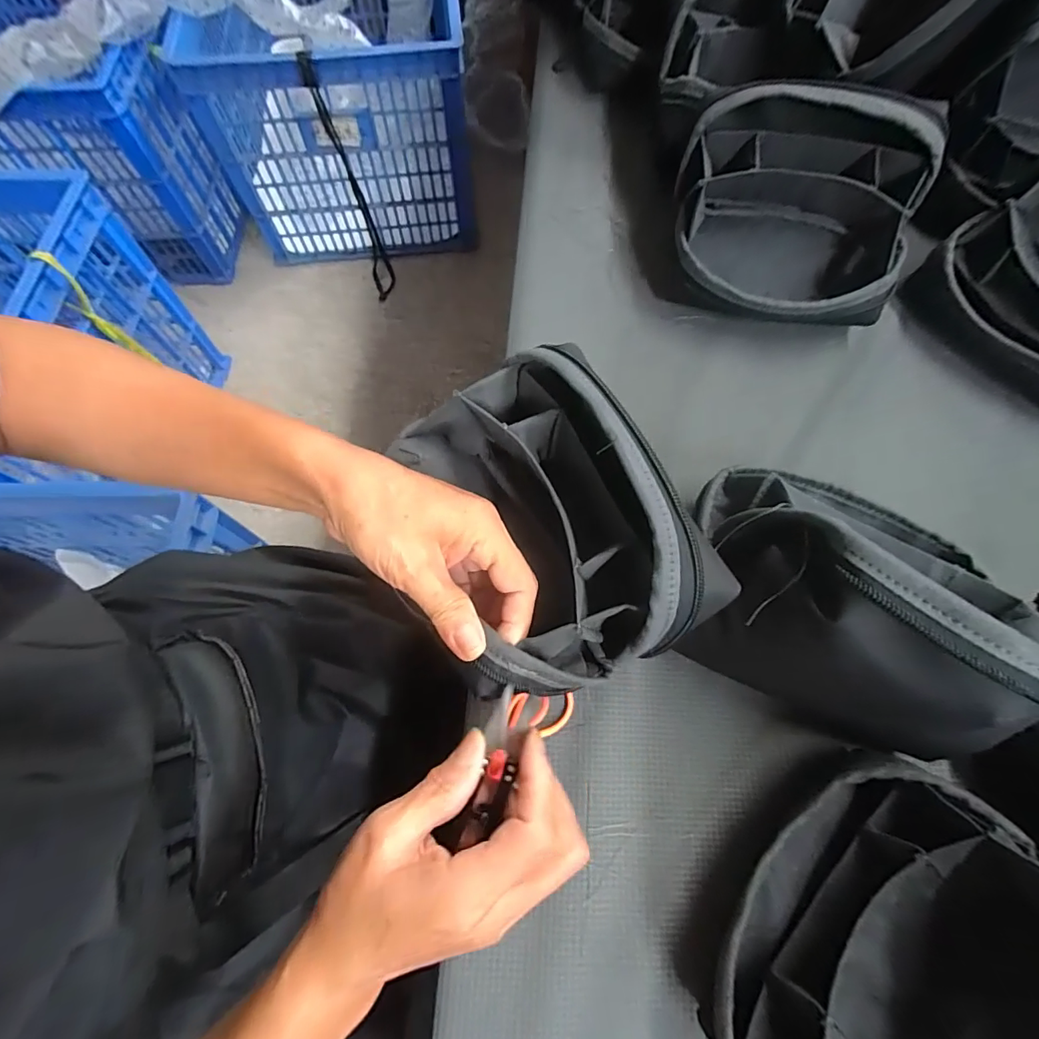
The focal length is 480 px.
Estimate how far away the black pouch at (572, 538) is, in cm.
23.8
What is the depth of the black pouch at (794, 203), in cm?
35.0
